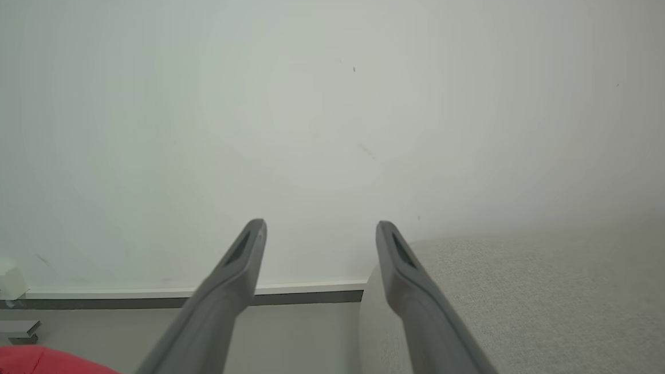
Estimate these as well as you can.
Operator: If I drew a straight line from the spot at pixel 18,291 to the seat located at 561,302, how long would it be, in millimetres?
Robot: About 1247 millimetres.
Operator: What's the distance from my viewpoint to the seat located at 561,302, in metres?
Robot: Roughly 0.27 metres from the viewpoint.
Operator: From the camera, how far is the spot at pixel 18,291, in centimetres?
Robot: Roughly 73 centimetres from the viewpoint.
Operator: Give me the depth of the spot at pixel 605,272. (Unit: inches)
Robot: I'd say 12 inches.
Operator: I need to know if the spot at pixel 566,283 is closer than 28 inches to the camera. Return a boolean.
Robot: True
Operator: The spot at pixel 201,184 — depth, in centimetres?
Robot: I'd estimate 65 centimetres.
